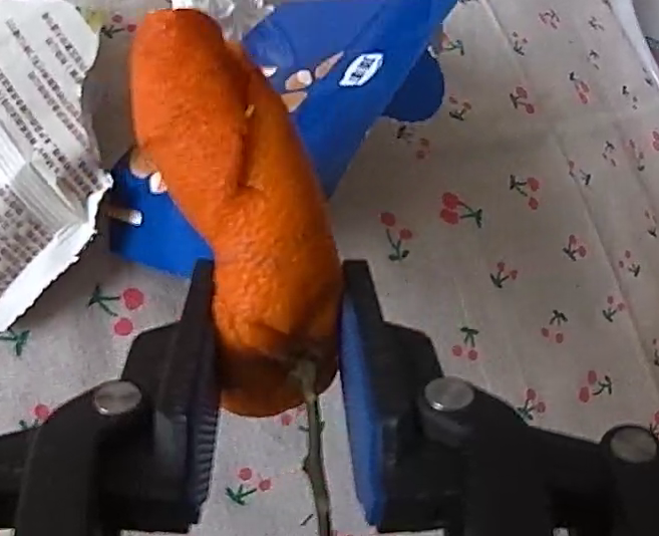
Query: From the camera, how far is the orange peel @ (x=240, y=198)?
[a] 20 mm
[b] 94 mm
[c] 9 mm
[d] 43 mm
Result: [b]
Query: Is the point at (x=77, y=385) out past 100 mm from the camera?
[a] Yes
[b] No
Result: [a]
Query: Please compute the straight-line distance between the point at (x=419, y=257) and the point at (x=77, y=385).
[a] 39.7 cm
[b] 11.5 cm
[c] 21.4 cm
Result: [b]
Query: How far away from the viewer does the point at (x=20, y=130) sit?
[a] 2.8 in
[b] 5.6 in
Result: [b]
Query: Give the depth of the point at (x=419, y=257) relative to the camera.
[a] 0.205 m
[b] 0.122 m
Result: [a]
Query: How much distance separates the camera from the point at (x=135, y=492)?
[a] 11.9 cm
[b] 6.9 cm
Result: [b]
